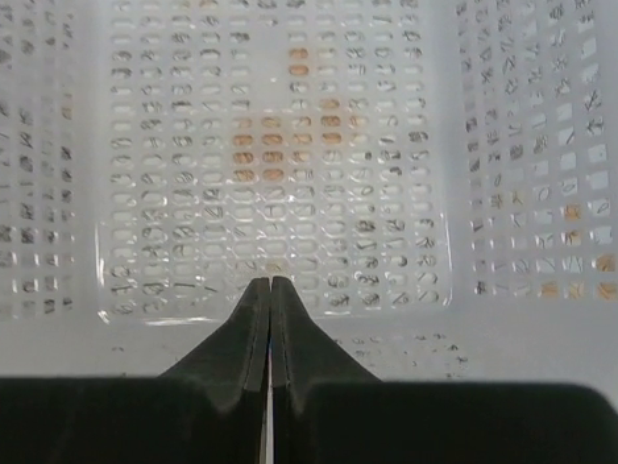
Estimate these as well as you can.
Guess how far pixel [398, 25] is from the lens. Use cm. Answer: Estimated at 29.7cm.
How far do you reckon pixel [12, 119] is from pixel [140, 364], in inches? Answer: 4.8in or so.
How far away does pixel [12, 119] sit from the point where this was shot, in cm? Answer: The depth is 20.9cm.
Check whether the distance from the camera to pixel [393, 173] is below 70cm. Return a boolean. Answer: true
